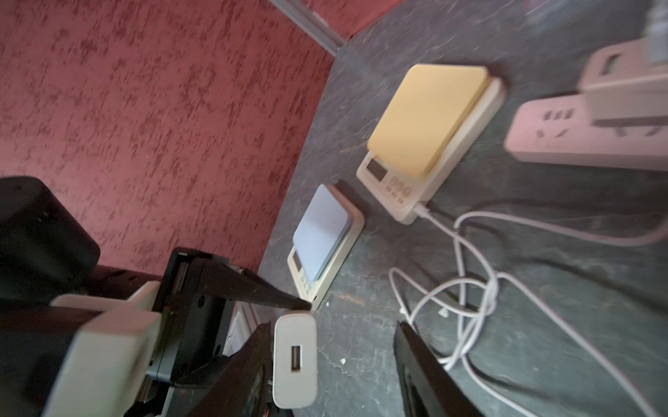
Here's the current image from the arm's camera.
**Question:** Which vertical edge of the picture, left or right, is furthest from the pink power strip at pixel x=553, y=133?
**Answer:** Left

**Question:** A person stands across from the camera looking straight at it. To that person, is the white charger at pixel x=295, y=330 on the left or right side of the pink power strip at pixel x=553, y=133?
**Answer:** Right

